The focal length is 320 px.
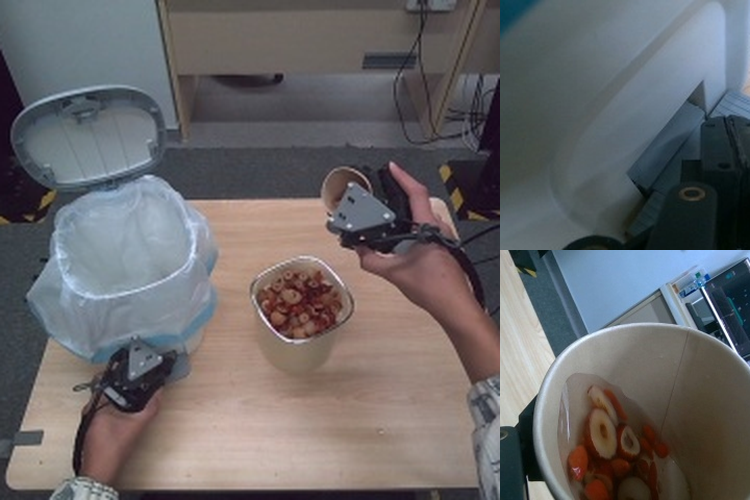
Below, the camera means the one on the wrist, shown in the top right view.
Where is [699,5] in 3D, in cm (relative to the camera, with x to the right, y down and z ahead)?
(1.9, -3.0, 7.7)

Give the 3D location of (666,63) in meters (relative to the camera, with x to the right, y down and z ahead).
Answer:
(0.011, -0.016, 0.081)

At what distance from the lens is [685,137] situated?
99 mm

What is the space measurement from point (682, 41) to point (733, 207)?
4.4 centimetres

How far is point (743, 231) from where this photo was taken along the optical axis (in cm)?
7.3

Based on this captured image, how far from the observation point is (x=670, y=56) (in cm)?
8.1

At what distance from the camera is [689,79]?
9.6 centimetres

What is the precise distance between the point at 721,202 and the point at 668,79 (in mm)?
35

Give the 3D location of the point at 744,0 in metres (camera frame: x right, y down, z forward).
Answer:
(0.036, -0.038, 0.091)

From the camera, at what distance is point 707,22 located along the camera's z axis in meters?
0.09

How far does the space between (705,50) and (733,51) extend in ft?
0.06

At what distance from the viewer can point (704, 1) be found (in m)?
0.08

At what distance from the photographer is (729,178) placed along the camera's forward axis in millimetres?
70

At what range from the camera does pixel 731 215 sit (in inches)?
2.82

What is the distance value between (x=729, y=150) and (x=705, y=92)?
28mm

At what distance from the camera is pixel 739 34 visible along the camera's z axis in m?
0.10

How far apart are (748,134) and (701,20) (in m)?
0.03
